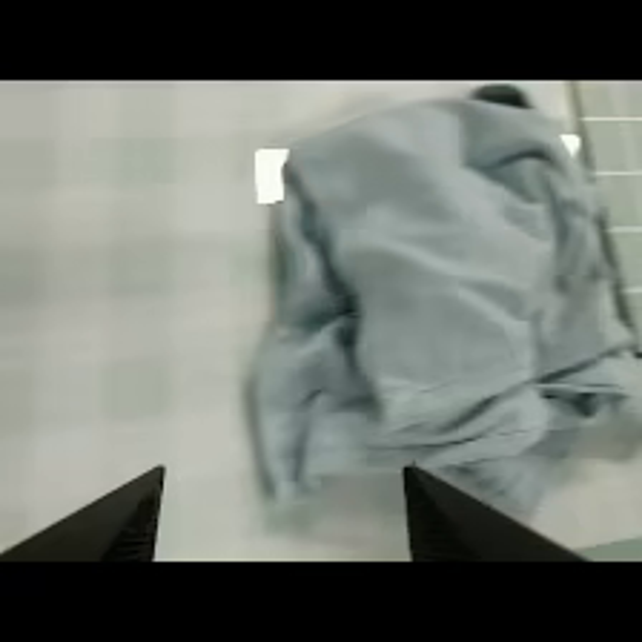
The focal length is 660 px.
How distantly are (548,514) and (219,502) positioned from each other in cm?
20.2

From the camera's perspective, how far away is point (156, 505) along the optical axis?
18.3cm

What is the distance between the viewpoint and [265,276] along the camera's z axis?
0.443m

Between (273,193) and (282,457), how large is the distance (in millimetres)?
191

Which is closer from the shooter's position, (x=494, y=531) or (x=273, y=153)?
(x=494, y=531)

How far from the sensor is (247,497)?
38.9 centimetres

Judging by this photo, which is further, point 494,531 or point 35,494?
point 35,494

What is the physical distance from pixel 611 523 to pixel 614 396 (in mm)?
80

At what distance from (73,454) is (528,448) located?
28.2cm

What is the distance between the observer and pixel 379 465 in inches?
15.93

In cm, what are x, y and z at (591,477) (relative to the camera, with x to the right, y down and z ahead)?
(19.8, 7.6, 41.7)

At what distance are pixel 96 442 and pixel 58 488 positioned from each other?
33 millimetres

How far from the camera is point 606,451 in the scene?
16.68 inches

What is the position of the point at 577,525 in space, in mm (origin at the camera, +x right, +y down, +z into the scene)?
(183, 104, 404)

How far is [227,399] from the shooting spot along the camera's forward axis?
0.409 m

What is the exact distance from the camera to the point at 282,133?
0.486 meters

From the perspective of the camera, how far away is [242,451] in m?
0.399

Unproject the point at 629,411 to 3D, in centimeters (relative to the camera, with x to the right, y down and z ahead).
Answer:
(22.9, 3.6, 43.1)

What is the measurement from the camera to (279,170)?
476 mm

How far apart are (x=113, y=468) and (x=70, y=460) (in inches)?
1.01

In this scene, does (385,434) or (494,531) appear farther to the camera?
(385,434)
